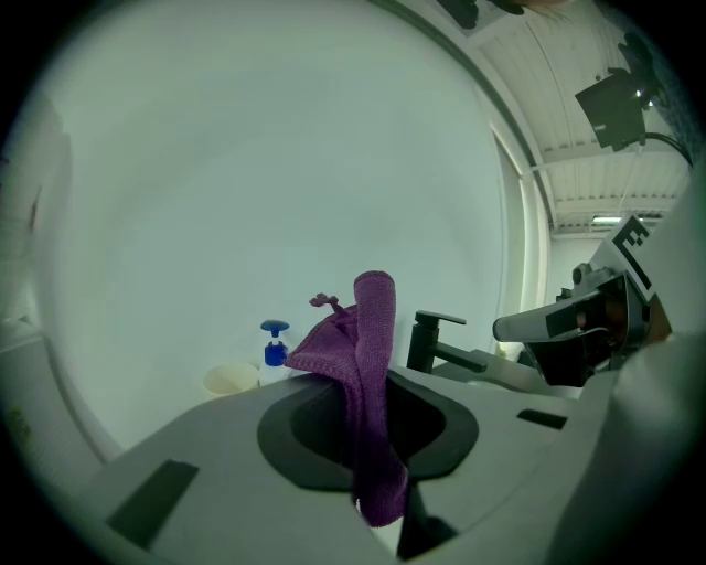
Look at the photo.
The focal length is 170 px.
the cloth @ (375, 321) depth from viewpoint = 10 centimetres
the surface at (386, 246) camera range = 33 centimetres
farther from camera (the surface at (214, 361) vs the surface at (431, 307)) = the surface at (431, 307)
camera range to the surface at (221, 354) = 21 centimetres
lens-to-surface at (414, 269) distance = 38 centimetres
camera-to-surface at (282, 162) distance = 23 centimetres
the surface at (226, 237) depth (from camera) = 21 centimetres
